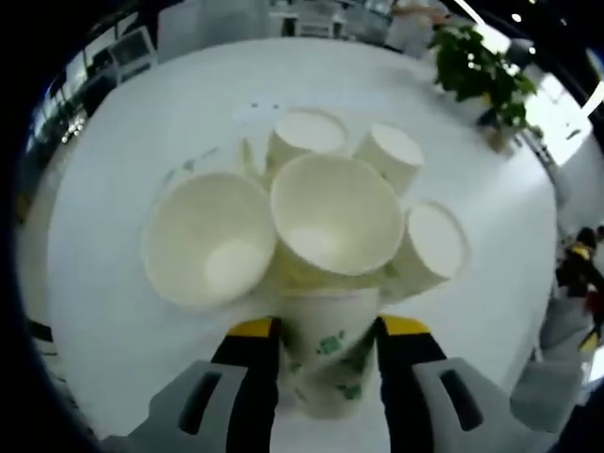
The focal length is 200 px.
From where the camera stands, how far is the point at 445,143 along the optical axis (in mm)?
294

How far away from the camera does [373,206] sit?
0.109 meters

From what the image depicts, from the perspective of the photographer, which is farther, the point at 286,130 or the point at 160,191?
the point at 160,191

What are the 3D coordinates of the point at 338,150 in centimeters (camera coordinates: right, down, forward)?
(2.2, -4.7, 11.7)

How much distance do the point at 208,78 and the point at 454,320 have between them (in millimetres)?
588

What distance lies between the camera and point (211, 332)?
0.445 feet

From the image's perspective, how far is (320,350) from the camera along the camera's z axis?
0.090 m

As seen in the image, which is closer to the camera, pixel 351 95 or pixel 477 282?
pixel 477 282

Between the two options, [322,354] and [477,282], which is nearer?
[322,354]

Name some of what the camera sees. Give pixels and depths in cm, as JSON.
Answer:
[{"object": "clamped green-printed paper cup", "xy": [327, 354], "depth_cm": 8.9}]

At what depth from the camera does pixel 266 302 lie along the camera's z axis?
0.152 m

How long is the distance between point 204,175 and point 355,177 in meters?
0.087

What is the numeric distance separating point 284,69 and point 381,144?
37.6 centimetres

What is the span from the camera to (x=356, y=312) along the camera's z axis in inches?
3.60

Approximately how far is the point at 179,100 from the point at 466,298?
1.763ft

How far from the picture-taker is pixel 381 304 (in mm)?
154

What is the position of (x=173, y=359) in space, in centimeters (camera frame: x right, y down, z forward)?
(-11.4, 11.1, 11.8)

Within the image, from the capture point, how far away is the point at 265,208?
99mm
